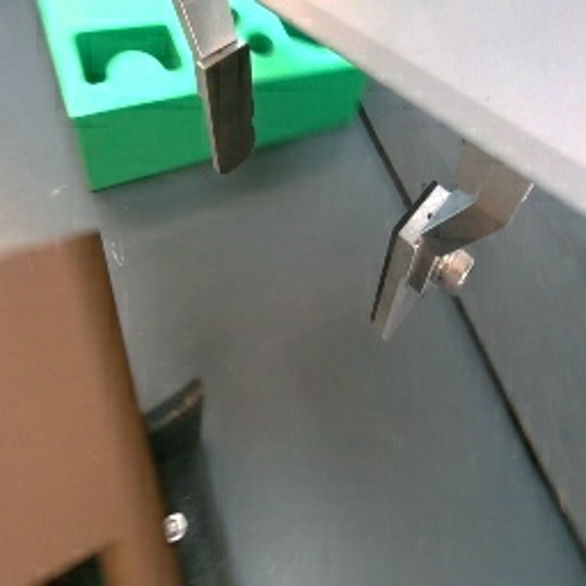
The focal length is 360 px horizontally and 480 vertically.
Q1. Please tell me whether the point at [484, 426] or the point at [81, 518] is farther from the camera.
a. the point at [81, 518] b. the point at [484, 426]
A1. b

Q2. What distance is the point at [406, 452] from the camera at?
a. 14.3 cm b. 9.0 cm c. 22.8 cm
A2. c

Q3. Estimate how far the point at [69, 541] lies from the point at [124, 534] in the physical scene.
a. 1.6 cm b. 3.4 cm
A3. a

